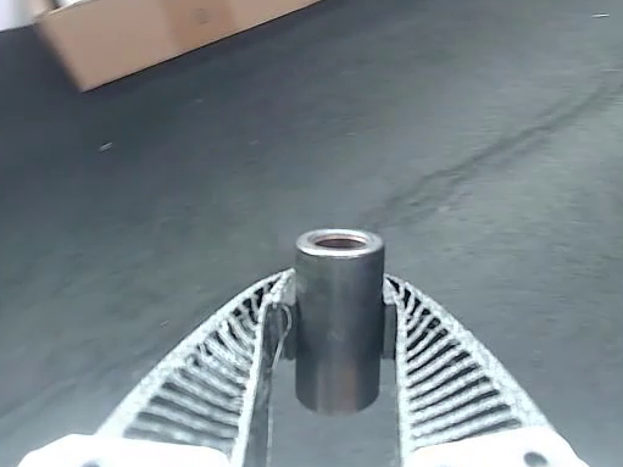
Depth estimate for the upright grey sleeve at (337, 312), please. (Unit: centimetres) Depth: 11.5 cm.
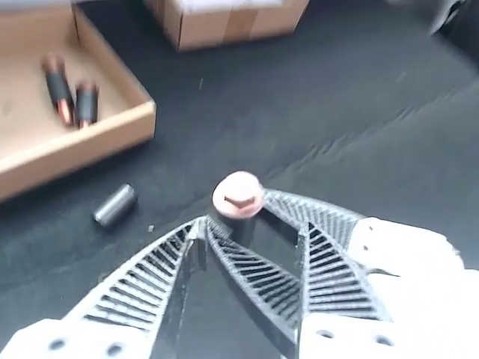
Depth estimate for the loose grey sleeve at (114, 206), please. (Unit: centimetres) Depth: 26.4 cm.
